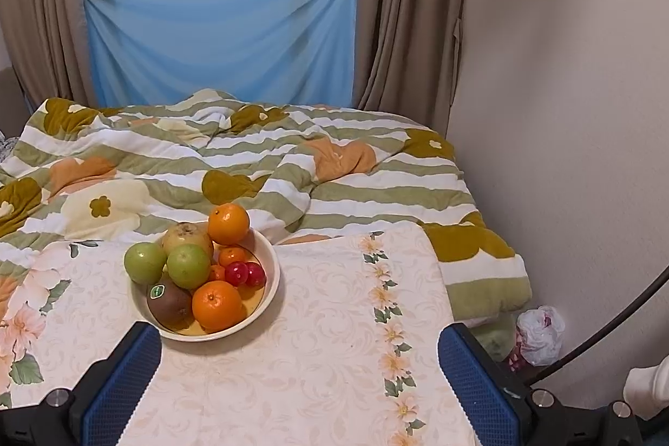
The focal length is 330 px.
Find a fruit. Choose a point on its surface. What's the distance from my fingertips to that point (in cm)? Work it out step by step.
Where the fingertips would meet: pixel (300, 324), depth ≈ 12.9 cm
Fruit: pixel (216, 303), depth ≈ 36.0 cm
Forward = object depth - fingertip depth = 36.0 - 12.9 = 23.1 cm
Right of the fingertips ≈ -9.2 cm
Down from the fingertips ≈ 4.3 cm
Straight-line distance = √(forward² + right² + down²) = √(23.1² + (-9.2)² + 4.3²) = 25.2 cm
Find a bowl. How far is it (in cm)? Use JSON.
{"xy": [256, 242], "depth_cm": 46.5}
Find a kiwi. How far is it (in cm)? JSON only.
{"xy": [168, 301], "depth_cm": 36.4}
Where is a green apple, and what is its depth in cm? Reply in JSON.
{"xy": [144, 260], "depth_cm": 38.0}
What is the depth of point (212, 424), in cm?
30.1
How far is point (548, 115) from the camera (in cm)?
67.2
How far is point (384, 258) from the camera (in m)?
0.483
